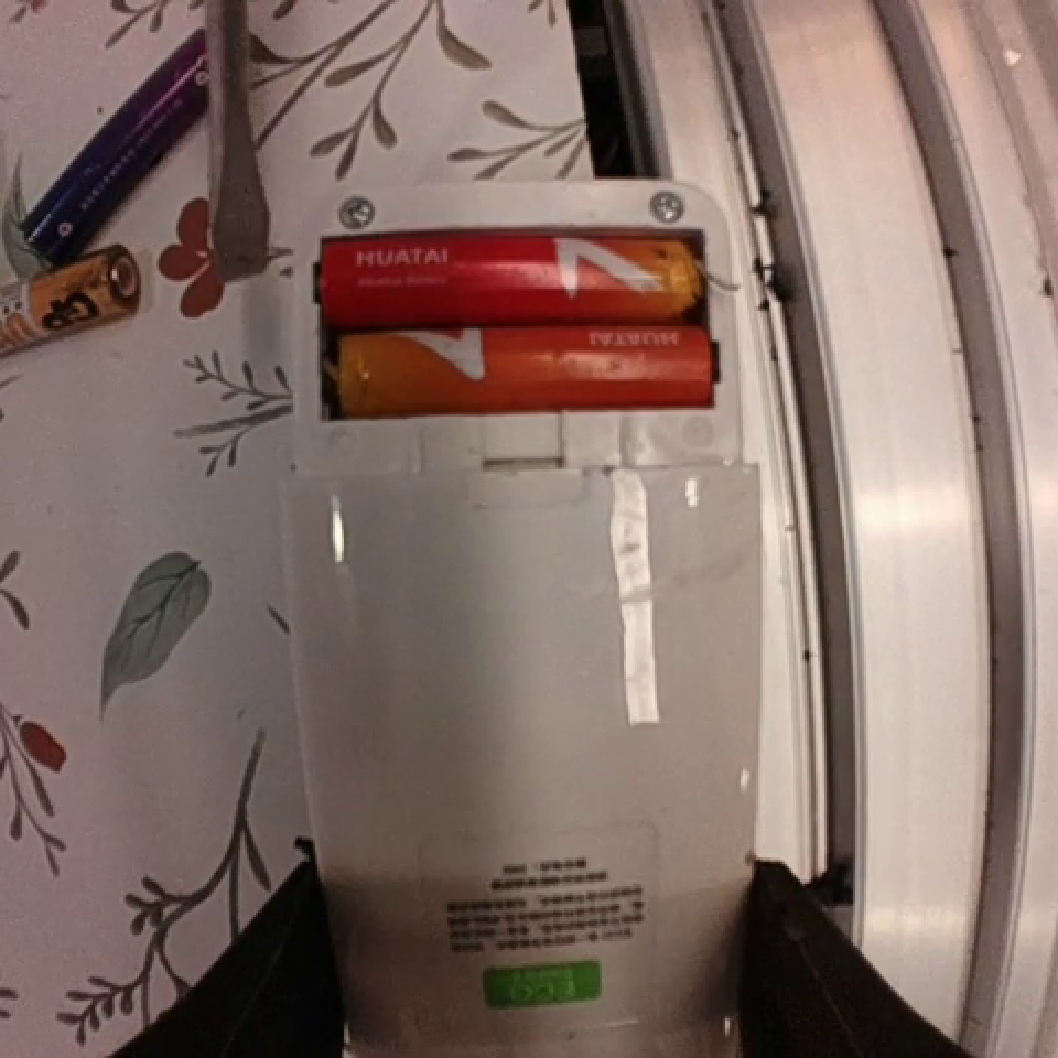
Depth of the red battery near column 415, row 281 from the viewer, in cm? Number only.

8.0

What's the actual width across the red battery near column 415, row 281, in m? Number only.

0.010

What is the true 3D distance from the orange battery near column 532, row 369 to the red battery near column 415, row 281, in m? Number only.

0.016

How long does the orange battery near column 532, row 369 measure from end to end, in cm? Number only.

4.3

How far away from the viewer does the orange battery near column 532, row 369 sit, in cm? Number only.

8.2

